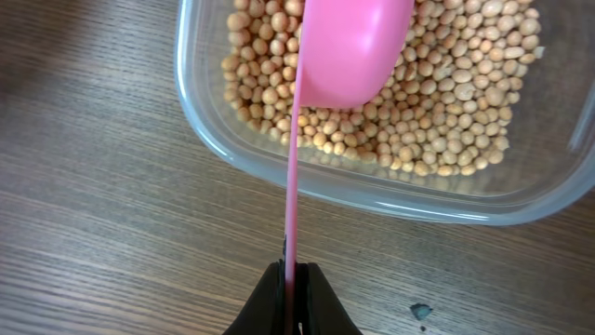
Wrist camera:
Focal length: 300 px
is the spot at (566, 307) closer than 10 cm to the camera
no
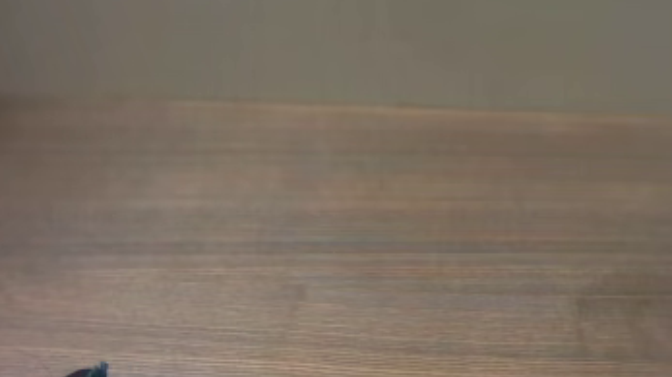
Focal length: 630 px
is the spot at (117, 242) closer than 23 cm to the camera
no
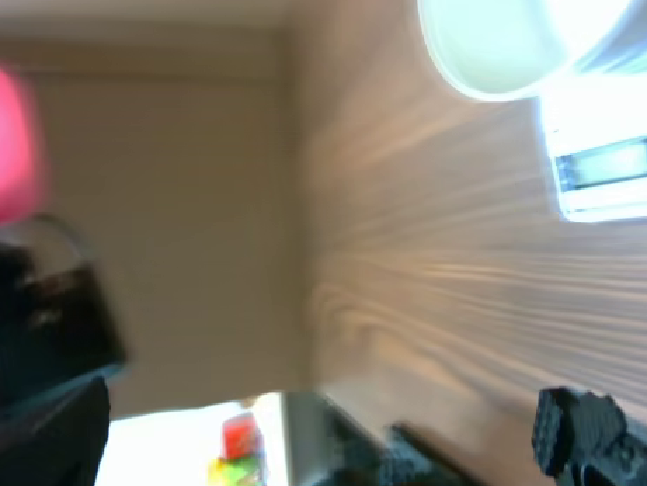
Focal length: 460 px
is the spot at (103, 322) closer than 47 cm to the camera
yes
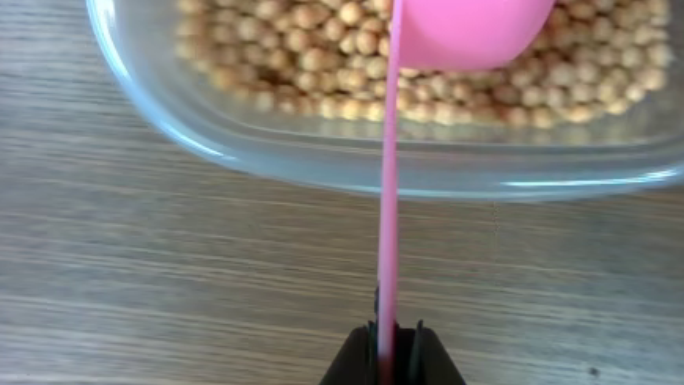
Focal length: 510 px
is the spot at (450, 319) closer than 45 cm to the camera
yes
